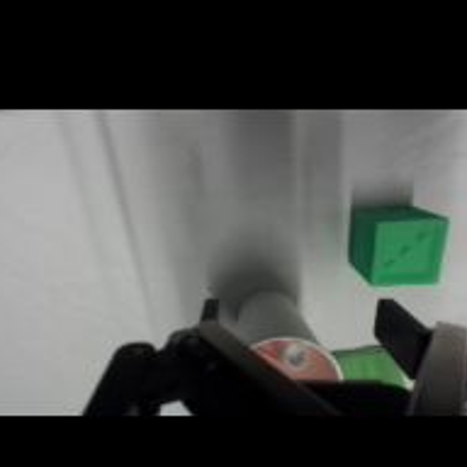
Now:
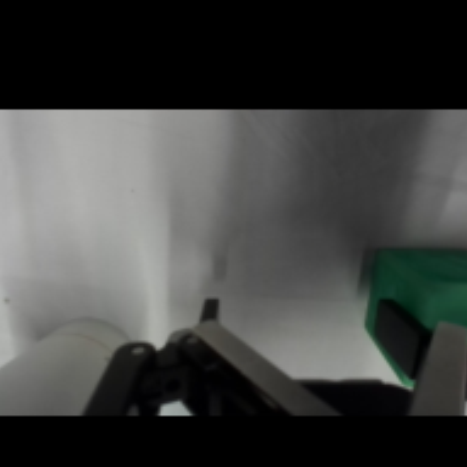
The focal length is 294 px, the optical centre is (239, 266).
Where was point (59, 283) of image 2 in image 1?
[244, 268]
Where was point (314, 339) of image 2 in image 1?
hidden
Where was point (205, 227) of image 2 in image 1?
[336, 213]
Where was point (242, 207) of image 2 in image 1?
[358, 196]
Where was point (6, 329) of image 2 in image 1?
hidden
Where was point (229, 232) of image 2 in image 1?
[351, 213]
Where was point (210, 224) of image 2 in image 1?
[339, 211]
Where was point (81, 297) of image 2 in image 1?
[258, 275]
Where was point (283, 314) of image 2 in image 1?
hidden
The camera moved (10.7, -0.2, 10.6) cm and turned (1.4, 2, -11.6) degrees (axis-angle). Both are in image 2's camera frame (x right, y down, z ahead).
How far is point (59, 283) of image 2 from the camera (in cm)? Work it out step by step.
Match in image 1: (244, 268)
Lens distortion: small
Without the rotation = (244, 268) rotated by (-1.4, -2, 11.6) degrees = (233, 275)
Parallax in x = 233 - 59 = 174 px
Pixels from centre = 233 - 239 = -6 px
Depth = (focal length * move right - pixels from centre * move ahead) / parallax = (294 * 10.7 - (-6) * 10.6) / 174 = (3145.8 - (-63.6)) / 174 = 3209.4 / 174 = 18.4 cm
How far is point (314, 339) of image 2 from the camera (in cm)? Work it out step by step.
Match in image 1: hidden, so can't triangulate
Estimated depth ≈ 19.1 cm
